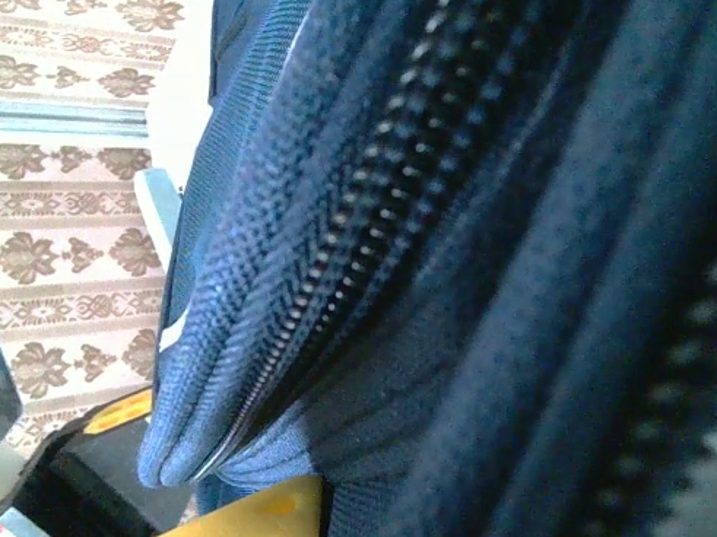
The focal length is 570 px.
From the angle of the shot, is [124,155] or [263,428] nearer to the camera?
[263,428]

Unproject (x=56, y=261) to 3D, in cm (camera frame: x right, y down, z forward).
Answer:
(-38.7, -0.8, 71.0)

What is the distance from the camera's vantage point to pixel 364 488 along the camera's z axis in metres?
0.077

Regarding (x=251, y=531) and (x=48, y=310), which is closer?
(x=251, y=531)

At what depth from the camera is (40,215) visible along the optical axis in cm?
71.4

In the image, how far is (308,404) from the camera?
0.274 ft

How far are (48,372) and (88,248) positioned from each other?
0.167 m

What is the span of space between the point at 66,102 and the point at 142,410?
61.9 cm

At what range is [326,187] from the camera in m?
0.063

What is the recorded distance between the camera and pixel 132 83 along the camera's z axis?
718mm

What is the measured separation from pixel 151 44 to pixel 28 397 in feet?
1.446

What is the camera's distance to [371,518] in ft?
0.235

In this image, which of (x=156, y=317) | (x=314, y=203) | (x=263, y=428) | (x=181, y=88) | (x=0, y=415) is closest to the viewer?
(x=314, y=203)

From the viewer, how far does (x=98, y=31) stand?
0.615m

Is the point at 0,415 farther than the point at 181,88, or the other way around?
the point at 181,88

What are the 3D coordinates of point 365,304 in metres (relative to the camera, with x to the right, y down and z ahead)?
(0.001, 0.004, 0.071)

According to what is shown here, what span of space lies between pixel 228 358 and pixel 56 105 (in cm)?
77.8

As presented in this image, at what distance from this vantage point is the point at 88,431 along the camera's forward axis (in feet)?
0.800

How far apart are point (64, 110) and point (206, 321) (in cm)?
77.8

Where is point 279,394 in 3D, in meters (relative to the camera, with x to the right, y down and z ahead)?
(-0.011, 0.018, 0.082)

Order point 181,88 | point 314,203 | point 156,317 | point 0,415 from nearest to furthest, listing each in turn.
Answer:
point 314,203, point 0,415, point 181,88, point 156,317

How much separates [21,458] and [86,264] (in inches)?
20.66

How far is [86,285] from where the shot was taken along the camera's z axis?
2.372ft
